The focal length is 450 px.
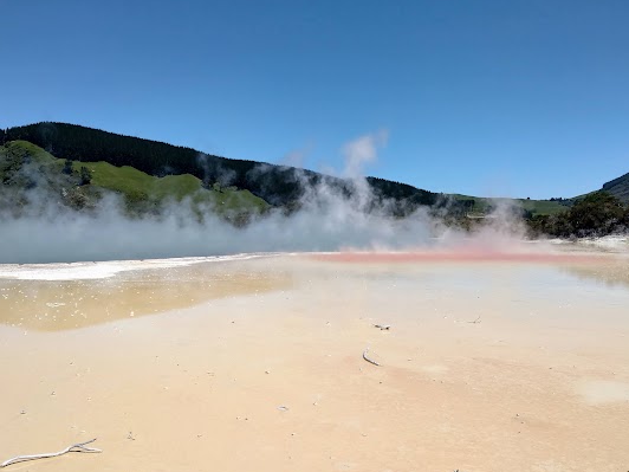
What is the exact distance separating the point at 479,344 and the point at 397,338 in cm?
186

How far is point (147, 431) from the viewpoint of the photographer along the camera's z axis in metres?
6.19

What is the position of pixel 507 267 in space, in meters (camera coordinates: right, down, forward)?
(12.66, 2.10, 29.46)

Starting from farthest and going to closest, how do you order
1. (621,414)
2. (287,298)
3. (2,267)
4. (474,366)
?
(2,267)
(287,298)
(474,366)
(621,414)

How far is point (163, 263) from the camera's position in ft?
109

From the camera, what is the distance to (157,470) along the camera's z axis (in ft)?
17.3

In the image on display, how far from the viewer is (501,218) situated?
3083 inches

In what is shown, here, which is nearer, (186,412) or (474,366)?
(186,412)

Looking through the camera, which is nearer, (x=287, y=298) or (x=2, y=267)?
(x=287, y=298)

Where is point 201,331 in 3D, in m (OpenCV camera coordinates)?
(-2.90, 2.47, 11.77)

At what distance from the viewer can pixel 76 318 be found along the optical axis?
13.3 metres

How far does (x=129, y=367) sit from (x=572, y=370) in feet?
27.7

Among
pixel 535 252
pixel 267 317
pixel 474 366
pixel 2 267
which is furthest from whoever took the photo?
pixel 535 252

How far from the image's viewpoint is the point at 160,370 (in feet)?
28.2

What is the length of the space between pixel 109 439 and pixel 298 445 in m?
2.45

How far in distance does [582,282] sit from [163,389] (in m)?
21.1

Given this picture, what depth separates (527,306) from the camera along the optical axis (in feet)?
49.8

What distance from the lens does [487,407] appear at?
693 cm

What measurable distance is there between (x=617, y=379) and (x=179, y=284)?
695 inches

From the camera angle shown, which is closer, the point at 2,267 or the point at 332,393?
the point at 332,393

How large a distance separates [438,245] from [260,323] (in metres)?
47.5

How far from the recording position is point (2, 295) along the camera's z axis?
18.0m

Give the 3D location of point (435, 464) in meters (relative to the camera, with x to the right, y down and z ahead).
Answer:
(1.42, 2.67, 5.34)
